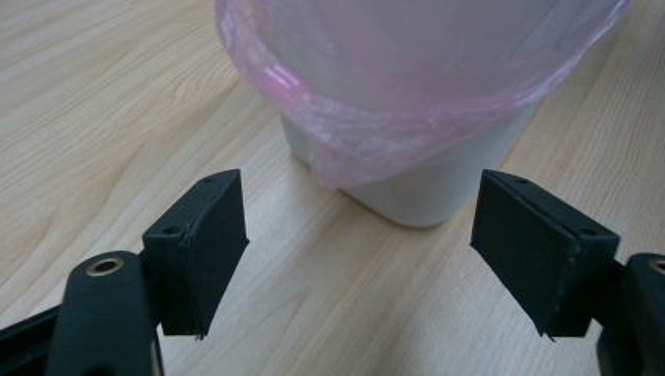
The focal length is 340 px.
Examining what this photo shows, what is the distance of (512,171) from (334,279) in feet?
0.361

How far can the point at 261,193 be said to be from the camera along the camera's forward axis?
0.176 metres

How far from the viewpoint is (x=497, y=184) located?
91 mm

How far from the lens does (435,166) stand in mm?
128

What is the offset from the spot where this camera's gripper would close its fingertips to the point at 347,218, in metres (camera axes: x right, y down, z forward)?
(-0.003, 0.009, 0.053)

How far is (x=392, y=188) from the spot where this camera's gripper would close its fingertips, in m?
0.034

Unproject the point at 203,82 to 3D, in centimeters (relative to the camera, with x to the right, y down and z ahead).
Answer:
(-8.7, -7.2, 23.1)

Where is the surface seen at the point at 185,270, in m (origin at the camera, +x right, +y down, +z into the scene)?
(-0.030, 0.017, 0.070)

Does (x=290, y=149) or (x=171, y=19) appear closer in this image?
(x=290, y=149)

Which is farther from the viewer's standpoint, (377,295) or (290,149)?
(290,149)

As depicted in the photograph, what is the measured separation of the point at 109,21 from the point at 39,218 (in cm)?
19.7

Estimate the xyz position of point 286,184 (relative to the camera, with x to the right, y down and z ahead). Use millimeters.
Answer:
(-23, -2, 179)

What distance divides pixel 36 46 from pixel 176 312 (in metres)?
0.308

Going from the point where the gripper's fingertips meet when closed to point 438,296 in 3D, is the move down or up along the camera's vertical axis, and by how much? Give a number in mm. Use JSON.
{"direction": "down", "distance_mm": 39}

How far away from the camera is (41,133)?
20.8cm

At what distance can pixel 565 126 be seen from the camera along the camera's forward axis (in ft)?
0.644

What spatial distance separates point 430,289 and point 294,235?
0.065 m

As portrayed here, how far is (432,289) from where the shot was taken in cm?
14.4

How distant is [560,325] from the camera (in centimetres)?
7.4

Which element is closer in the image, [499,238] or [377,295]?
[499,238]

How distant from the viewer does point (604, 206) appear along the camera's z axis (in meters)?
0.165

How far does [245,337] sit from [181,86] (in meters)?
0.173

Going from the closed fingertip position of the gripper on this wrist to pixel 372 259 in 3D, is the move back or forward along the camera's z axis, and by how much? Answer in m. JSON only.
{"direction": "forward", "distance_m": 0.040}

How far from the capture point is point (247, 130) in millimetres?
203

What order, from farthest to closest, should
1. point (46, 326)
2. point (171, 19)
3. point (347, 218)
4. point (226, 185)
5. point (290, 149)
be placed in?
1. point (171, 19)
2. point (290, 149)
3. point (347, 218)
4. point (226, 185)
5. point (46, 326)

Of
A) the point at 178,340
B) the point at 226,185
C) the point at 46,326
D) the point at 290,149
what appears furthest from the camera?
the point at 290,149
